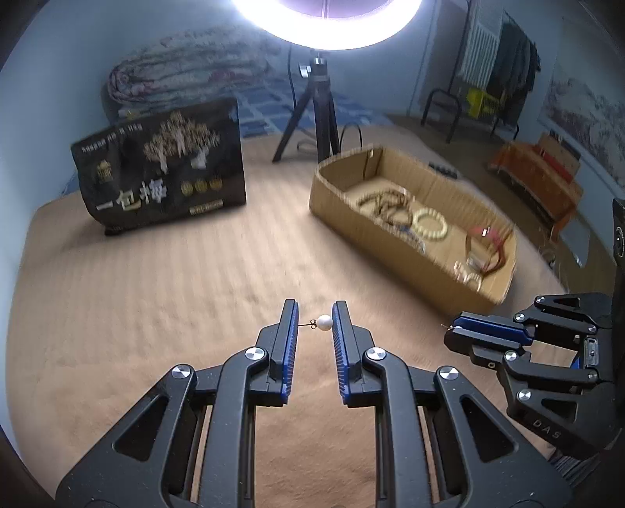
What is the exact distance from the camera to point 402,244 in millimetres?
219

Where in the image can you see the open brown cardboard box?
(335, 187)

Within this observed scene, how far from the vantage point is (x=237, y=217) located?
0.30 metres

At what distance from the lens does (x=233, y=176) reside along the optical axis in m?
0.28

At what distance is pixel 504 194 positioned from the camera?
1.16m

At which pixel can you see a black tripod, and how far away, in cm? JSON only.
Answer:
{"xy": [322, 117], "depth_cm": 30.2}

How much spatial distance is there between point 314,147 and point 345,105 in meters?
0.45

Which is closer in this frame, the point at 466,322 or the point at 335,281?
the point at 466,322

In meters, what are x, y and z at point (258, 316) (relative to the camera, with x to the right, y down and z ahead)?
(-0.052, 0.066, 0.218)

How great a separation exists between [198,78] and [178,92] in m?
0.10

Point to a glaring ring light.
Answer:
[328, 23]

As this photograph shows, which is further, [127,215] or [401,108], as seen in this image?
[401,108]

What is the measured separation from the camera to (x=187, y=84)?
27.98 inches

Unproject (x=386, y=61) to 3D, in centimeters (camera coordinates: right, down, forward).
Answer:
(56.7, -143.4, 139.8)

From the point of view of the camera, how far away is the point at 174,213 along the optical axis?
0.28 m

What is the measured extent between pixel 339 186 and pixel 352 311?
0.612ft

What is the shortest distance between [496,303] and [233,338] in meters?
0.25

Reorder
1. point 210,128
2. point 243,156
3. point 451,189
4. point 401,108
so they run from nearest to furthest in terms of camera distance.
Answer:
1. point 210,128
2. point 451,189
3. point 243,156
4. point 401,108

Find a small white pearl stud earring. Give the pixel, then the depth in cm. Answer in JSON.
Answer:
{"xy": [324, 323], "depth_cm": 11.6}

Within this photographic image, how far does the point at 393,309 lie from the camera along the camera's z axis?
0.771 ft

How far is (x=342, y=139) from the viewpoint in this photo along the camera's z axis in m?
0.49
